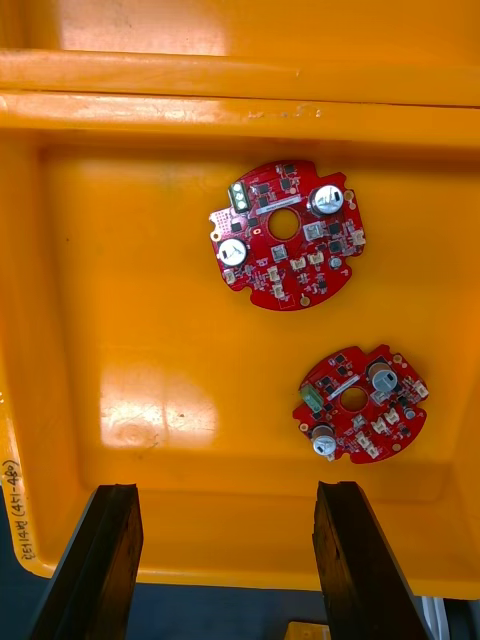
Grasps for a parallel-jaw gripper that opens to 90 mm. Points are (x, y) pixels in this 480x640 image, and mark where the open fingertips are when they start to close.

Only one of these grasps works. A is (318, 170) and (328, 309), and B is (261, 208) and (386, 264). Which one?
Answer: A

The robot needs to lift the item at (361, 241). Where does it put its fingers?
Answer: [[321, 170], [322, 311]]

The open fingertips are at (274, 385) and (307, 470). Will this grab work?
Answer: No

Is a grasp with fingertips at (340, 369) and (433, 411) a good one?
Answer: Yes

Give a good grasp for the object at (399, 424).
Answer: [[305, 375], [334, 463]]

